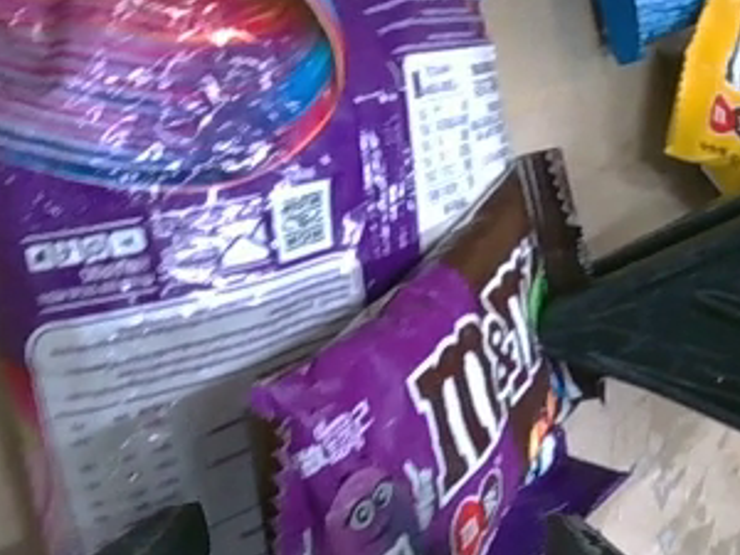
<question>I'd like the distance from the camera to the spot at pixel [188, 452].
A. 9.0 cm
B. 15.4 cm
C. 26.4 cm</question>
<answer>B</answer>
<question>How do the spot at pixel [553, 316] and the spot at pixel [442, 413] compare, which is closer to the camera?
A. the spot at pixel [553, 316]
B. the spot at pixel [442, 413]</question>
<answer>B</answer>
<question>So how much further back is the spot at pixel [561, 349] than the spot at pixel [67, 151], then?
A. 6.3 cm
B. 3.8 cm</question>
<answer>A</answer>
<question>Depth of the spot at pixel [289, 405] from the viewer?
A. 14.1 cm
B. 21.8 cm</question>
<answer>A</answer>
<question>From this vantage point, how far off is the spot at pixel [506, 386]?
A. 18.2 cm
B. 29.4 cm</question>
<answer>A</answer>
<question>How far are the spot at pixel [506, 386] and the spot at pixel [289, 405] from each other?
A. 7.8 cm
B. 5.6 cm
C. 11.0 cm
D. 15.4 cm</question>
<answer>B</answer>
